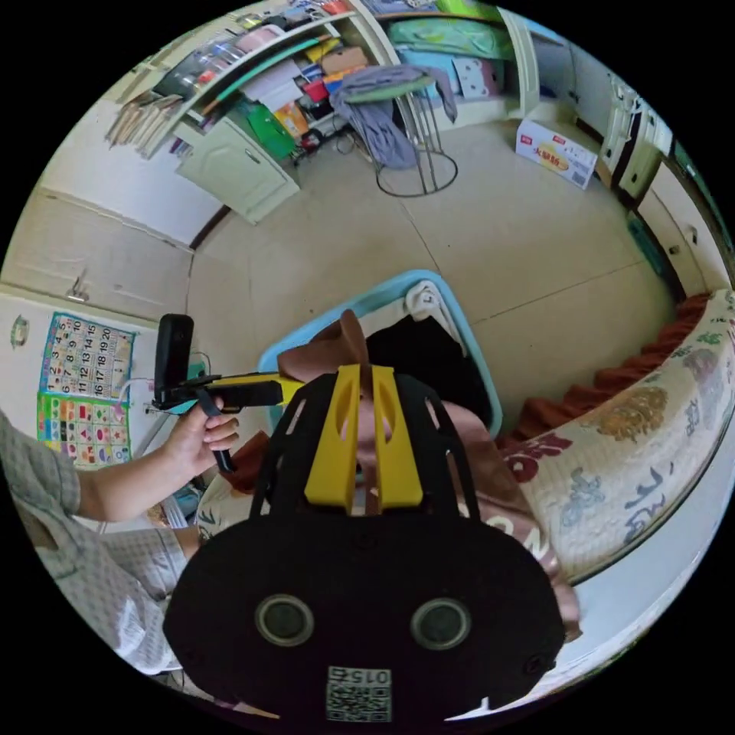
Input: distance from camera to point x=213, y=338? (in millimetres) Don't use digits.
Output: one thousand eighty-eight millimetres
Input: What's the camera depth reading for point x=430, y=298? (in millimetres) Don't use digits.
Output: four hundred twenty-three millimetres
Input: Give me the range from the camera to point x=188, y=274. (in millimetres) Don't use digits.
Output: one thousand three hundred sixty-three millimetres
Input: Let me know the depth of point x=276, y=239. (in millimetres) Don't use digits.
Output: nine hundred fifty-nine millimetres
